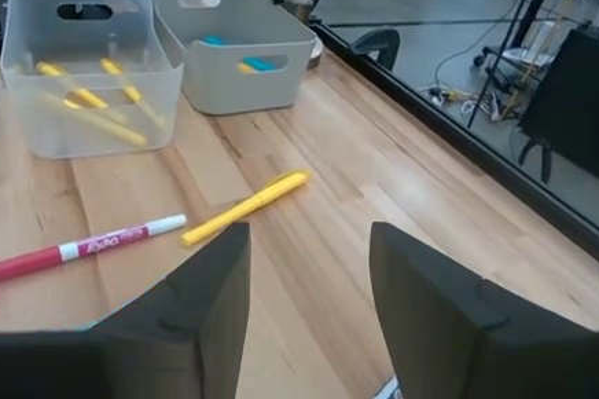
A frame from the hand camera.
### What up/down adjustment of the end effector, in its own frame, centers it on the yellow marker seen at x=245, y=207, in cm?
down: 10.1

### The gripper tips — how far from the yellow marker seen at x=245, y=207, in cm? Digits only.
25.0

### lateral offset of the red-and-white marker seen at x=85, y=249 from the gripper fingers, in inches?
left: 5.4

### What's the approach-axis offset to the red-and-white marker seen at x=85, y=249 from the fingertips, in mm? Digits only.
164

